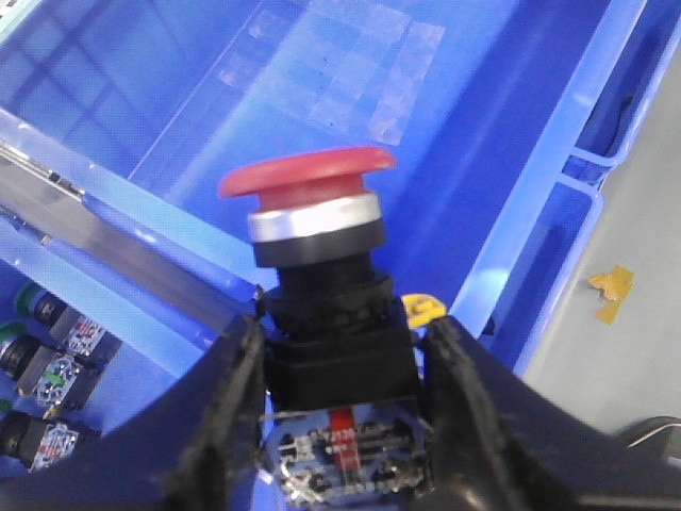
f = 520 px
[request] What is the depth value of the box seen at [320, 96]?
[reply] about 45.5 cm
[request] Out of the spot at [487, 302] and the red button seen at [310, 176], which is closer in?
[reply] the red button seen at [310, 176]
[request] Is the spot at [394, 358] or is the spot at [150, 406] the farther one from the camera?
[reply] the spot at [394, 358]
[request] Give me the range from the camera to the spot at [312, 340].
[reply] about 10.7 cm
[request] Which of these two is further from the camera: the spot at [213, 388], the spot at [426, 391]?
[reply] the spot at [426, 391]
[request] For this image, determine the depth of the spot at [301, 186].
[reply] about 10.6 cm
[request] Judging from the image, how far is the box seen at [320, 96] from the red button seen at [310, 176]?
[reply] about 37.0 cm
